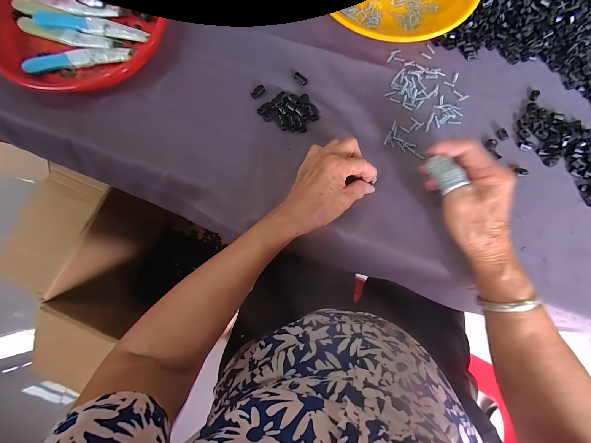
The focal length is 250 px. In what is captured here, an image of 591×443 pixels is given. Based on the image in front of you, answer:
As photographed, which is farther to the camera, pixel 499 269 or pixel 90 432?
pixel 499 269

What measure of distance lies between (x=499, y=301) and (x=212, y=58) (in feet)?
1.55

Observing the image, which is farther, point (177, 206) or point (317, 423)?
point (177, 206)

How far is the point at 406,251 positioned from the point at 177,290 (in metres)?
0.28

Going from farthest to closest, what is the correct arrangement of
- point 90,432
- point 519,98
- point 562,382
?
point 519,98 > point 562,382 > point 90,432

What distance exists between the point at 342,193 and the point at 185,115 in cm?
24.3

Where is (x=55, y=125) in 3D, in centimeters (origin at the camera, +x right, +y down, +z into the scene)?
(-33.8, -13.6, 35.8)

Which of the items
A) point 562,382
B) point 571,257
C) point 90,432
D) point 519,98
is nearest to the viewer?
point 90,432

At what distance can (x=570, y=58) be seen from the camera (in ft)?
1.21

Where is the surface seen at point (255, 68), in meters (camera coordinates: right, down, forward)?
(-0.057, -0.220, 0.363)

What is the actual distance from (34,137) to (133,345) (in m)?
0.37

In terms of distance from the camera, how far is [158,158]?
340 millimetres

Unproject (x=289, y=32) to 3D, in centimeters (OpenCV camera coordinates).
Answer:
(-0.8, -27.7, 37.0)

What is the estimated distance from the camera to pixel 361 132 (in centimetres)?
34.6

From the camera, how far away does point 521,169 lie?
1.090 feet

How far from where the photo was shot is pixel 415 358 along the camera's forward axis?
0.31 metres

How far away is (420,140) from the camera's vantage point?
1.133 feet

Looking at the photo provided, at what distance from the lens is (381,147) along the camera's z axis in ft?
1.12

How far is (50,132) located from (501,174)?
1.874 ft

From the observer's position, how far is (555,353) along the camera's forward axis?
9.43 inches

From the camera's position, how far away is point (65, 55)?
36.3 cm

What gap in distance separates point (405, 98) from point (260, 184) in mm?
239

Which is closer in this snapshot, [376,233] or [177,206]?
[376,233]
